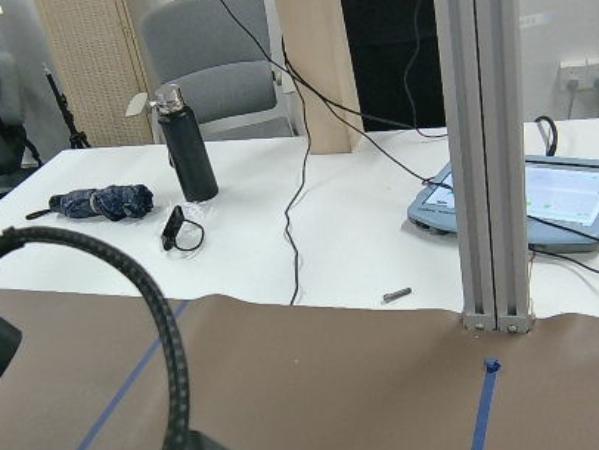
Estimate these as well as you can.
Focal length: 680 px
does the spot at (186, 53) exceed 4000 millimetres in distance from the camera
no
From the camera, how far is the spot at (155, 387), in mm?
It's 767 millimetres away.
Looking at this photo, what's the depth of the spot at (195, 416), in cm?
About 71 centimetres.
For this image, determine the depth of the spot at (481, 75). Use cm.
Maybe 58 centimetres.
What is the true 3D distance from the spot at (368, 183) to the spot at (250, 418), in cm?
It's about 67 centimetres.
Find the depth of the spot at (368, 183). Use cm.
Somewhere near 127 centimetres.
